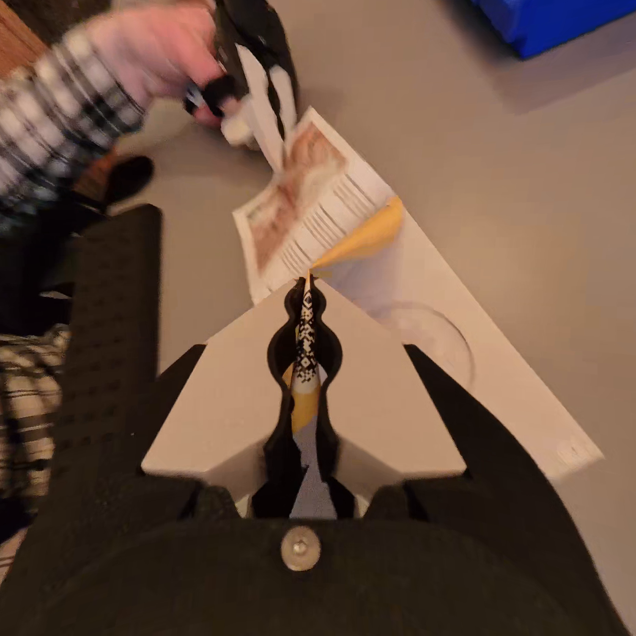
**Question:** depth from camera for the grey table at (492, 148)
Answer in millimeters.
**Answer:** 274 mm

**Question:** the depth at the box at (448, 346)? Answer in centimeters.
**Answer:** 23.5 cm

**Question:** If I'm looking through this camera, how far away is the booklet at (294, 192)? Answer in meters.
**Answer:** 0.276 m

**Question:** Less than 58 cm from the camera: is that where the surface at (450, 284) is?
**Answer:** Yes

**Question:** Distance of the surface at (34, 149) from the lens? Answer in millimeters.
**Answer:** 328 mm

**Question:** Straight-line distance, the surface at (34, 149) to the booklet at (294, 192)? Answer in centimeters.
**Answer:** 27.7 cm

